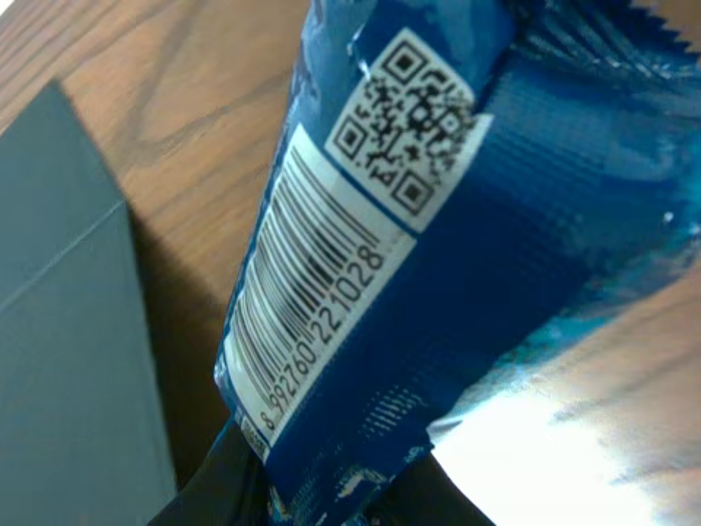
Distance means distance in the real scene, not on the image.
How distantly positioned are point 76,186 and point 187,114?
0.076 metres

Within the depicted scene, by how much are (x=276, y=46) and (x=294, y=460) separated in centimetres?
18.3

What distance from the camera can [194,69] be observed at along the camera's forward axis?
213 mm

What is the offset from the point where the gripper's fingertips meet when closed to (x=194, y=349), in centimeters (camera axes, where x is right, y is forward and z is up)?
(-7.1, 13.6, -0.9)

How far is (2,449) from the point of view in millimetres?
229

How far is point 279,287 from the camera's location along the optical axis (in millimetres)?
64

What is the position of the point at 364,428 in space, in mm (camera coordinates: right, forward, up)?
(2, 62, -22)

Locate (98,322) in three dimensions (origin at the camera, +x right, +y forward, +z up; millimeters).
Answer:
(-121, 219, -28)

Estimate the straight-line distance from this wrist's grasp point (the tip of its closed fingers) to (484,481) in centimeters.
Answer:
13.6

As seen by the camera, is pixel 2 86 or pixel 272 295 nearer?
pixel 272 295

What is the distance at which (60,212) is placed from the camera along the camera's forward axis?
0.796ft

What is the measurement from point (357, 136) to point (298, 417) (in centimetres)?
3.8

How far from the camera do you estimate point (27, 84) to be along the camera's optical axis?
9.41 inches

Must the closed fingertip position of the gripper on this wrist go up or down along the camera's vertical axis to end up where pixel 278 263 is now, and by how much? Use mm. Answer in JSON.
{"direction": "up", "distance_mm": 34}

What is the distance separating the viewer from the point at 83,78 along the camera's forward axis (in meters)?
0.229

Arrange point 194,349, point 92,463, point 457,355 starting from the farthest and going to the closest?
point 194,349
point 92,463
point 457,355

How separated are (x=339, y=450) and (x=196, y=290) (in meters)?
0.178

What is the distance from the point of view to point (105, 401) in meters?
0.198

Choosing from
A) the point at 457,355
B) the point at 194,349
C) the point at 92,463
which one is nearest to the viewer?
the point at 457,355

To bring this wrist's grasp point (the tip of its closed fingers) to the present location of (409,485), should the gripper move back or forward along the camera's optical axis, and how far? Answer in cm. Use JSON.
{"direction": "back", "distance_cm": 3.1}

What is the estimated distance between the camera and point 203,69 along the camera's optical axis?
21.2 centimetres

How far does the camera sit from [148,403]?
0.185 metres

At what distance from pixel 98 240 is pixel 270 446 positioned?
208mm

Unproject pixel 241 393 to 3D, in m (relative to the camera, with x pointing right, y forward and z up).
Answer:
(-0.017, 0.072, -0.020)

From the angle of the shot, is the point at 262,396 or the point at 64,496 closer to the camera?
the point at 262,396
